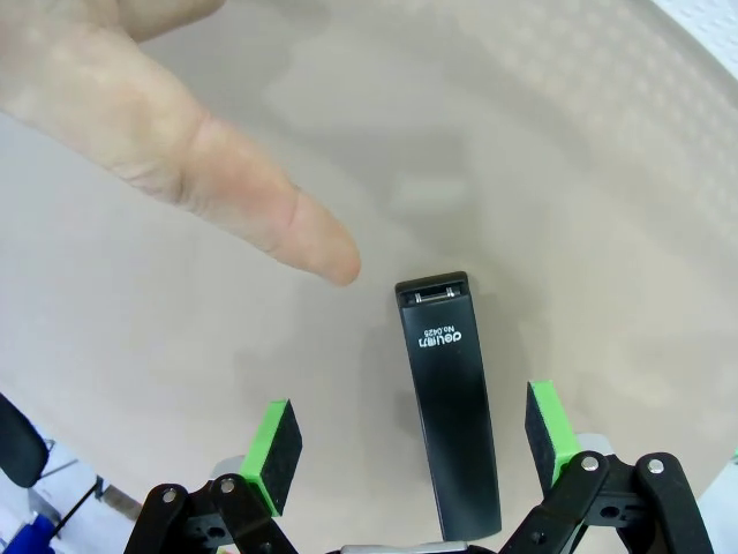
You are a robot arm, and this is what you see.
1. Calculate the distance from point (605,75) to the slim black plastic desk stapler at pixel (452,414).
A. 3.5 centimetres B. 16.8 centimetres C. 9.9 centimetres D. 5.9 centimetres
B.
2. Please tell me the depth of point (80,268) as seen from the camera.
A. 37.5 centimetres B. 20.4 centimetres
B.
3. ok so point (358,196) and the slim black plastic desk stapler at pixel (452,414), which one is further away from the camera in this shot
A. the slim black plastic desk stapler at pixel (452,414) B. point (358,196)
B.
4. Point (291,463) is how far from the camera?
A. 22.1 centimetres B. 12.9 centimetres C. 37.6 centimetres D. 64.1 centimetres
B.
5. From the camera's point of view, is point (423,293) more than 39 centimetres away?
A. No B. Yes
A.
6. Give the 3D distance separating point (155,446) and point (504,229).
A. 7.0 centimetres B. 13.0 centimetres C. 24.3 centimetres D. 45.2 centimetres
C.
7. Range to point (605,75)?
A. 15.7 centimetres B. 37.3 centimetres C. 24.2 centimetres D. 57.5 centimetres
A.
